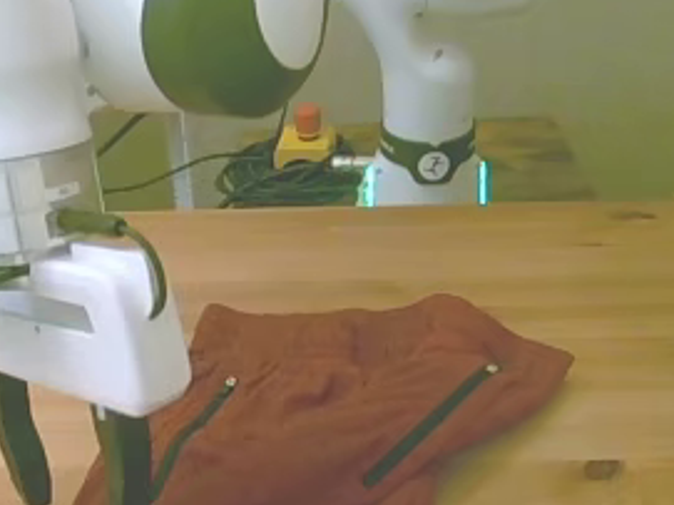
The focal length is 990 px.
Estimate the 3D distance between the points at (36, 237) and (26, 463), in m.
0.175
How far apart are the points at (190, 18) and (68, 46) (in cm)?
6.4
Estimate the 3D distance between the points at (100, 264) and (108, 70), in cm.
11.1
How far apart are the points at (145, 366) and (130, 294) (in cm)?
3.5
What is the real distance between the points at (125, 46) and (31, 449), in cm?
25.1
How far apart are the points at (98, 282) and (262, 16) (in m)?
0.147
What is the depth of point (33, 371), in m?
0.520
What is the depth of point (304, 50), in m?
0.491
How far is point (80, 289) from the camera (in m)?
0.465
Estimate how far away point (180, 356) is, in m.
0.480
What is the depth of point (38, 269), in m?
0.487
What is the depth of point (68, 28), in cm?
47.9
